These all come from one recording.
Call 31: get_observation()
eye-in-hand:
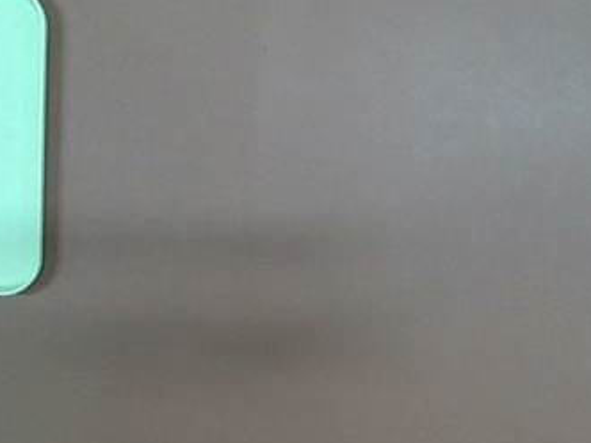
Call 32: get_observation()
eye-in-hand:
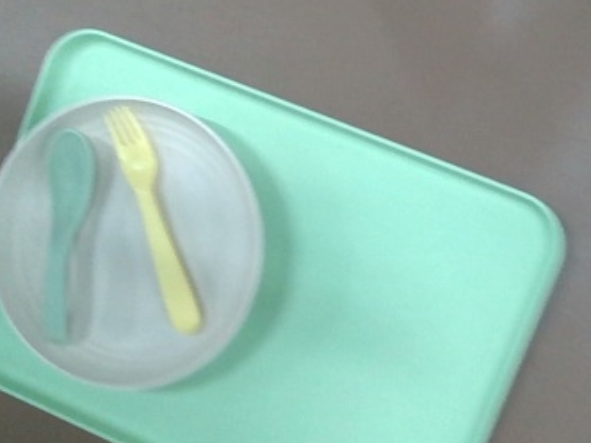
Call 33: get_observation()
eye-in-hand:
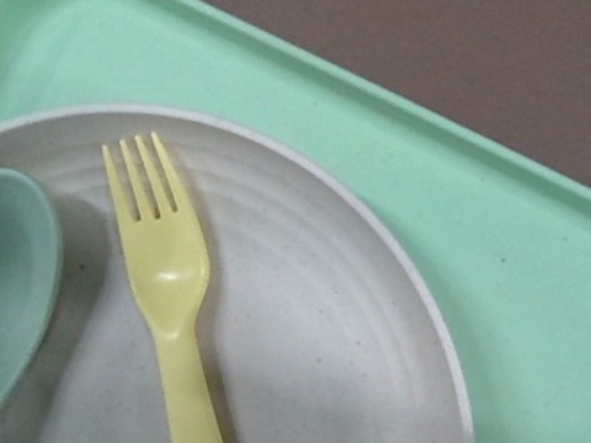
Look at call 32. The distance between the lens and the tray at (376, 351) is 18 inches.
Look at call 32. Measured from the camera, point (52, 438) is 20 inches away.
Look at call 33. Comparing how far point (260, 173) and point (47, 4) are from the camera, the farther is point (47, 4).
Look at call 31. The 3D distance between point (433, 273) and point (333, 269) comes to 3 inches.
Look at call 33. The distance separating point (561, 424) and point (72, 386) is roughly 6 inches.
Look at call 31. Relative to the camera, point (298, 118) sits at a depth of 23 inches.
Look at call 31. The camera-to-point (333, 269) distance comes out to 24 inches.
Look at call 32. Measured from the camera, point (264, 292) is 19 inches away.
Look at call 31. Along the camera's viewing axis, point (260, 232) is 24 inches out.
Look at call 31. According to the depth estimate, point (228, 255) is 24 inches from the camera.
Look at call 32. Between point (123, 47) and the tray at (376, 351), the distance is 11 inches.
